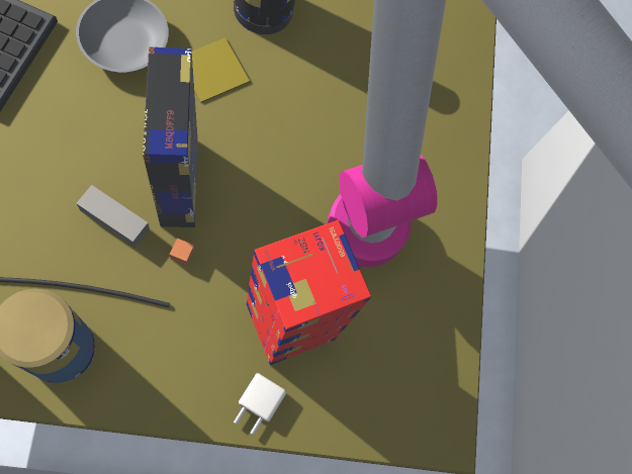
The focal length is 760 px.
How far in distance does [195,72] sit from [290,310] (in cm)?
37.8

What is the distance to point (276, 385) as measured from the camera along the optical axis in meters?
0.741

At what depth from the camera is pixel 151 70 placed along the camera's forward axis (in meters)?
0.634

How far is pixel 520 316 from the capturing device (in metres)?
1.611

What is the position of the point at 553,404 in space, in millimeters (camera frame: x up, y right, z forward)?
(-306, 432, 1380)

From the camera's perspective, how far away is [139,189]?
0.799 meters

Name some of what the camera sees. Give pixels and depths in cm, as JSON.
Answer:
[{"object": "can", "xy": [42, 336], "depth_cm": 62.5}, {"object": "tile", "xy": [216, 70], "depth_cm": 84.7}, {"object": "box", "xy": [171, 135], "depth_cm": 61.8}]

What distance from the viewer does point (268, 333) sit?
681 millimetres

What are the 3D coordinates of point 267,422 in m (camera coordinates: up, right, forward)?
(-0.183, -0.048, 0.744)

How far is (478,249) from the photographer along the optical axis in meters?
0.825

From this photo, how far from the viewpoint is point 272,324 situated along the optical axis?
2.085 feet

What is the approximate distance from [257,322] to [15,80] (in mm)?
368

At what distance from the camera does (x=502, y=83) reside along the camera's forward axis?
1798 mm
